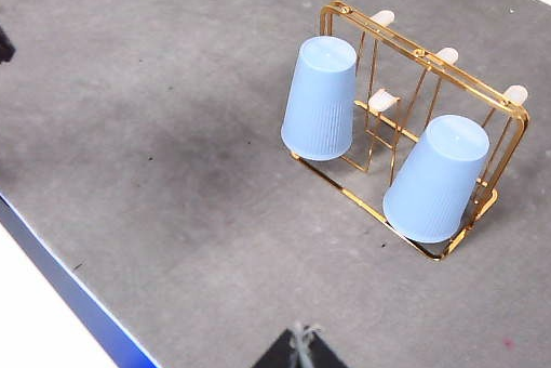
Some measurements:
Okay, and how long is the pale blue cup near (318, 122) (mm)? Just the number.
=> 122
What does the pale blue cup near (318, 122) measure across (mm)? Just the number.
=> 65
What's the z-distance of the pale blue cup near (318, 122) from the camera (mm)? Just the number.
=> 496
